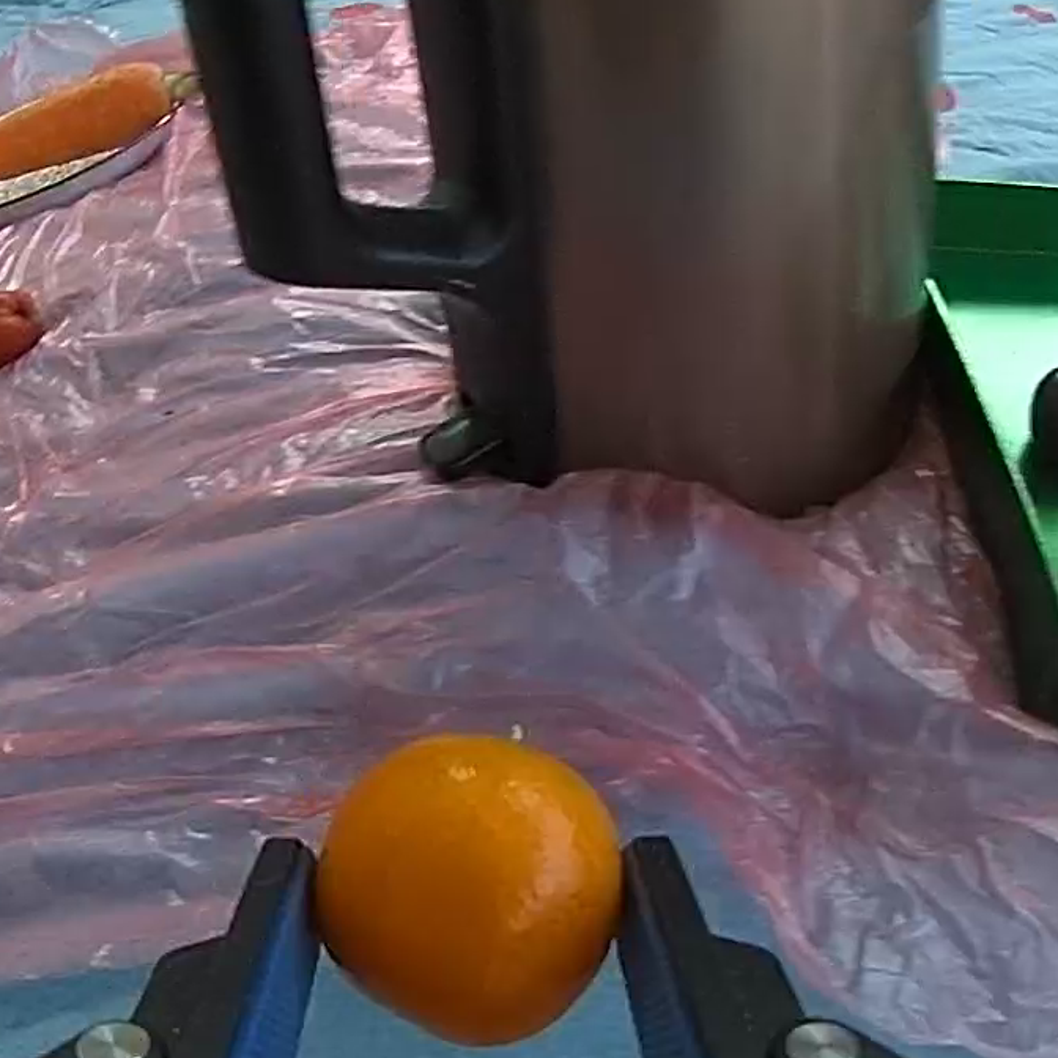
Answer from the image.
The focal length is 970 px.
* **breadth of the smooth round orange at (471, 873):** 3.6 centimetres
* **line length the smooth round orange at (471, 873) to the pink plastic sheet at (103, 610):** 18.7 centimetres
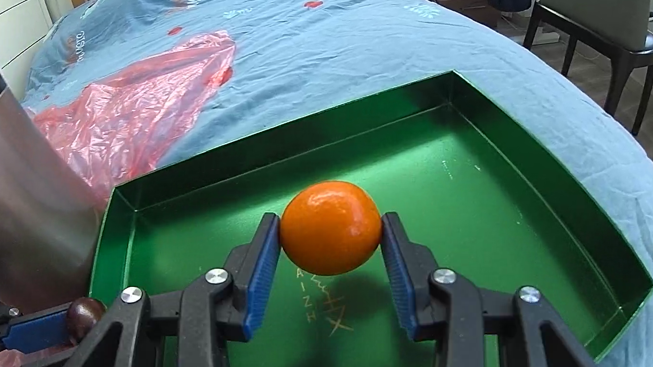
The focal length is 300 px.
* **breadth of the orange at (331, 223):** 3.9 centimetres
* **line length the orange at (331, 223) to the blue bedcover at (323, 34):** 35.5 centimetres
